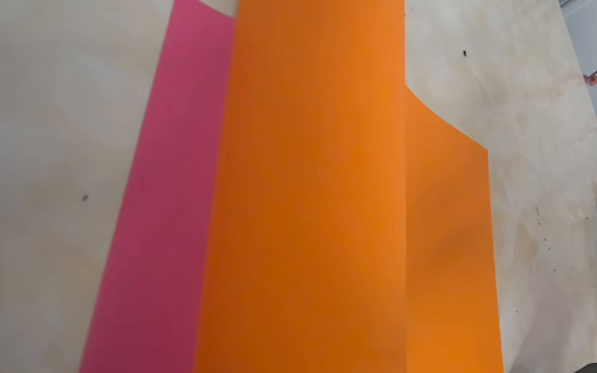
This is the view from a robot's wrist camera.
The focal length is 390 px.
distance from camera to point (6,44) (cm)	11
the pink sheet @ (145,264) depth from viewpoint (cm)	11
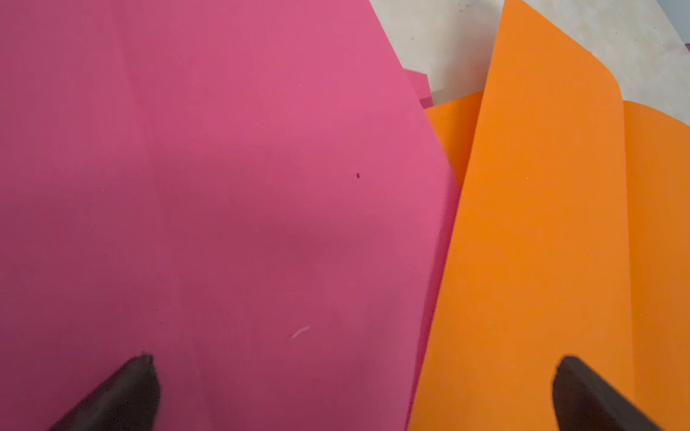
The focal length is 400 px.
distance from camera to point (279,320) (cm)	12
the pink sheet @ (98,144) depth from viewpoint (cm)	11
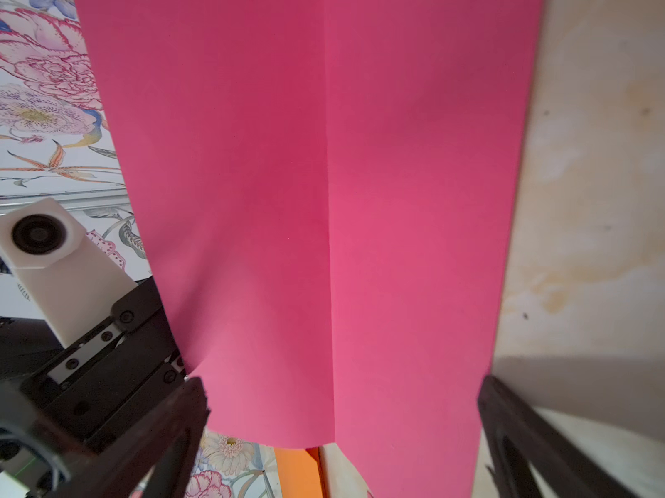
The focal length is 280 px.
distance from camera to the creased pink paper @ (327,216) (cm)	15
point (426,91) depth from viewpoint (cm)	9
